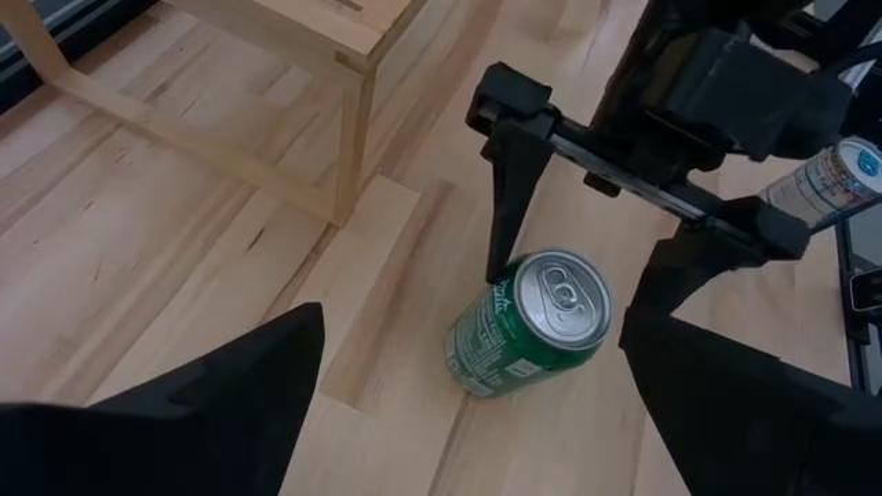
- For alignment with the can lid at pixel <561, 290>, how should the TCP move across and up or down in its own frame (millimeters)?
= right: 49, then down: 39
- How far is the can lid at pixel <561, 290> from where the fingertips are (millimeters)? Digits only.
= 126
